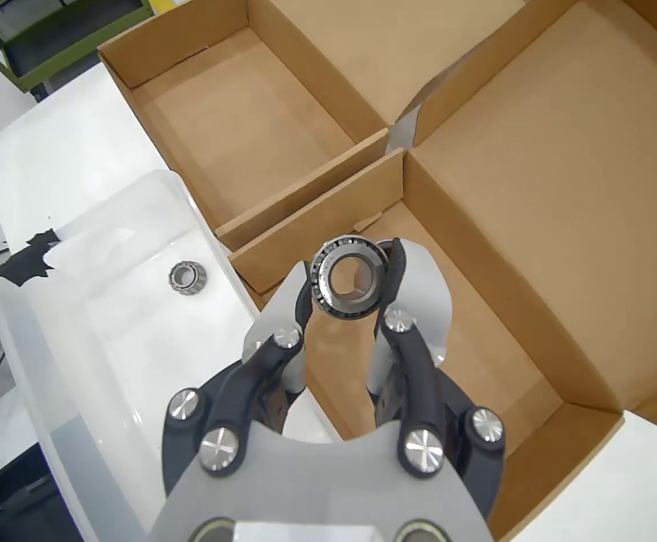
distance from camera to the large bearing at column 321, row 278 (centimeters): 12.9
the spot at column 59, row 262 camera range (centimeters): 24.4
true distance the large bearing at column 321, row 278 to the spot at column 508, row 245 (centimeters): 20.0
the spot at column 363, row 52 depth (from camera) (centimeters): 28.3
